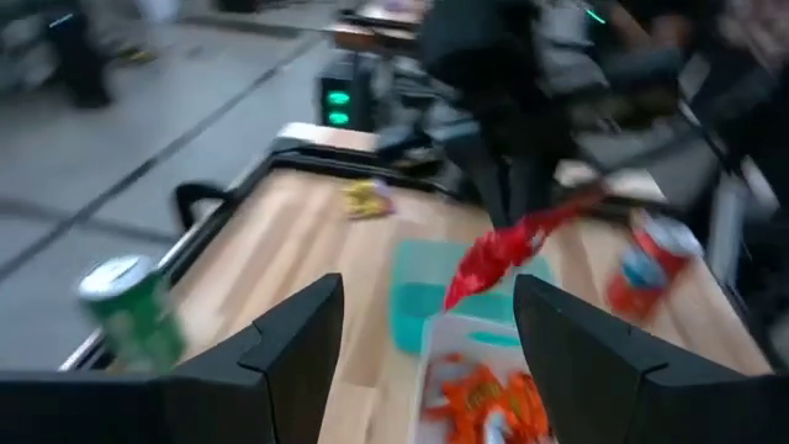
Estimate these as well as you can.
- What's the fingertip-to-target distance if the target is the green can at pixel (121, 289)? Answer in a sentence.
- The Euclidean distance from the gripper fingertips to the green can at pixel (121, 289) is 33.2 centimeters.
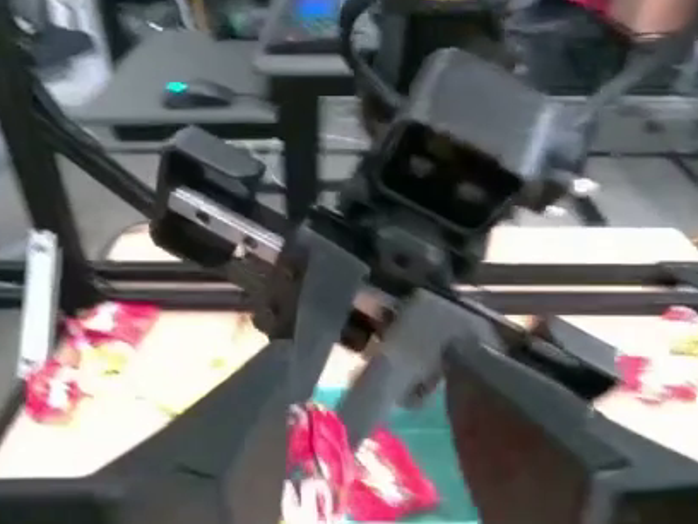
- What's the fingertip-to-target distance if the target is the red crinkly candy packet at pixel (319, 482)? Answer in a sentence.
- The Euclidean distance from the gripper fingertips to the red crinkly candy packet at pixel (319, 482) is 5.6 centimeters.
